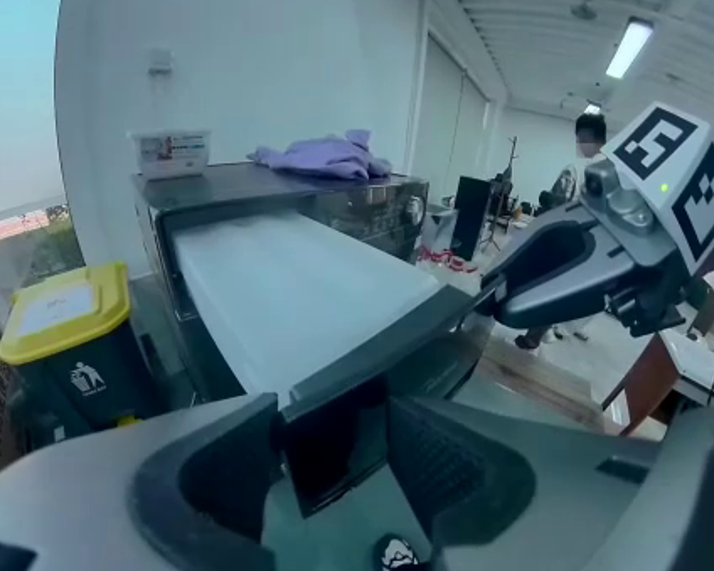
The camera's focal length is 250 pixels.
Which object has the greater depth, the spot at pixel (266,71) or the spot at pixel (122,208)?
the spot at pixel (266,71)
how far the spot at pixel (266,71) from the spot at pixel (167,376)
1425 millimetres
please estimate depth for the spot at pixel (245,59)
773 millimetres
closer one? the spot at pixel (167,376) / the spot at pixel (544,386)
the spot at pixel (167,376)
